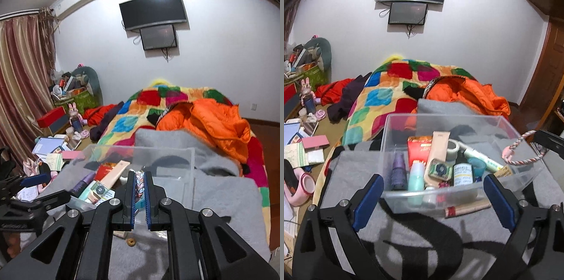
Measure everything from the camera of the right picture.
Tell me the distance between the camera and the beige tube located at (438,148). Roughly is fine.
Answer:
24cm
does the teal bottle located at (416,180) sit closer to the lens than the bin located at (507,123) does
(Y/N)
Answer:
Y
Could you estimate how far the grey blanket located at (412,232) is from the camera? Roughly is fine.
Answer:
15cm
